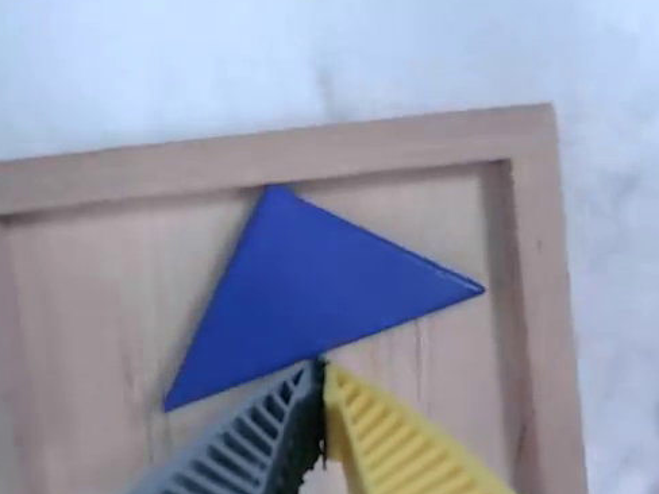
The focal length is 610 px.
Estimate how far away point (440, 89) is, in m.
0.127
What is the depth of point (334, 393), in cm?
11.4
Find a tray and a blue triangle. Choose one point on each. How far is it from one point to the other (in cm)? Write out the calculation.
Tray: at (538, 288), depth ≈ 12.9 cm
Blue triangle: at (312, 293), depth ≈ 12.3 cm
Difference in the image plane ≈ 4.7 cm
Depth difference = 12.9 − 12.3 = 0.6 cm
Total distance = √(difference in the image plane² + depth difference²) = √(4.7² + 0.6²) = 4.7 cm
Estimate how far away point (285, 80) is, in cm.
12.6
